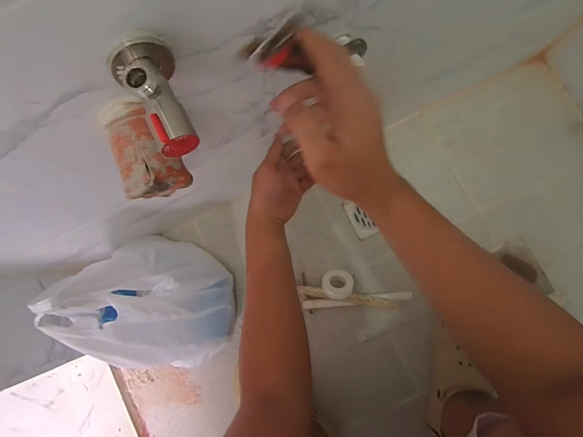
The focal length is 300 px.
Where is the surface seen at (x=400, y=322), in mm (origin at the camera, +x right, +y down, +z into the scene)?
(244, 232, 660)

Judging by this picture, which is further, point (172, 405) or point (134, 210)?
point (172, 405)

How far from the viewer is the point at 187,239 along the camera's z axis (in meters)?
0.730

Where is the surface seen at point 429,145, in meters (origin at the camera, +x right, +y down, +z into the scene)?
(0.329, -0.173, 0.716)

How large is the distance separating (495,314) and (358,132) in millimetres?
201

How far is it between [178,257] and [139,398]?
0.356 m

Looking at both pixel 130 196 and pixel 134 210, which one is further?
pixel 134 210

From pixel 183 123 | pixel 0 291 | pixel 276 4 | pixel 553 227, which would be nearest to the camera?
pixel 183 123

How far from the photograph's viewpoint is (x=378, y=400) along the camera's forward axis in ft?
2.105

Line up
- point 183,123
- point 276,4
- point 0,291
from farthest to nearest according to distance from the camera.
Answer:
point 0,291 > point 276,4 > point 183,123

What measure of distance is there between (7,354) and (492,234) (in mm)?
947

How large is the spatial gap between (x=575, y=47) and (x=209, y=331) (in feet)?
3.073

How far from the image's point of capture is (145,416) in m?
0.670

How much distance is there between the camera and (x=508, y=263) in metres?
0.660

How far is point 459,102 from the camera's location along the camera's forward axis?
2.311 ft

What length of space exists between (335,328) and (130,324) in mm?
419

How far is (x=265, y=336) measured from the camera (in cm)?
38.7

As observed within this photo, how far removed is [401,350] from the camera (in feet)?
2.159

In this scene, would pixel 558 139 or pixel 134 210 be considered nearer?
pixel 134 210

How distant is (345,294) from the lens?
0.643 m

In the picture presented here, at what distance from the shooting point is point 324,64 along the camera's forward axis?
24.0cm

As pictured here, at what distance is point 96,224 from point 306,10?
1.580 feet

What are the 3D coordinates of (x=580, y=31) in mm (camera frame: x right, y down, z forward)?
(573, -369, 601)
